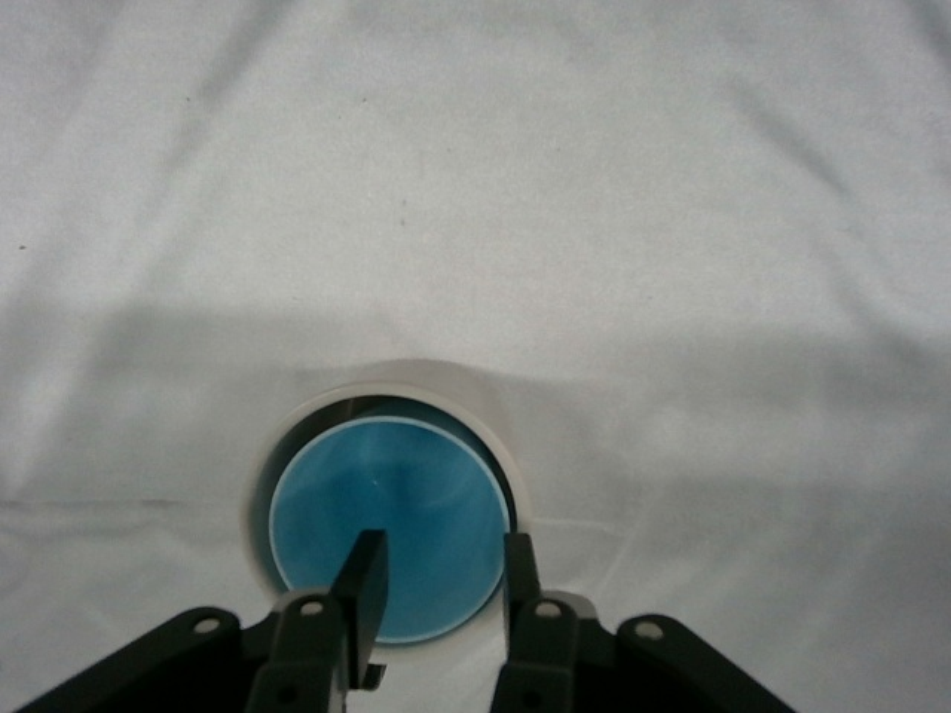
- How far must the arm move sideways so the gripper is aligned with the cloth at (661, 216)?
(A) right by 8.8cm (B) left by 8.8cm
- A
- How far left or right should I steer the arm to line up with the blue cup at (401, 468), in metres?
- Left by 0.019m
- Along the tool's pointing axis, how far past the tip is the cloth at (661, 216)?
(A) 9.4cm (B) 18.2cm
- A
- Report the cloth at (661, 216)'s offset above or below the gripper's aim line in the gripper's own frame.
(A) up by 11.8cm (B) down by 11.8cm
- A
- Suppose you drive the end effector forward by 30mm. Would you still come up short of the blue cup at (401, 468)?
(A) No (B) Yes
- B
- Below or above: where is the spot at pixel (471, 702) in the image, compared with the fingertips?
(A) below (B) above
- A
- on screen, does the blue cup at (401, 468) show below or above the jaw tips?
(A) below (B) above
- B
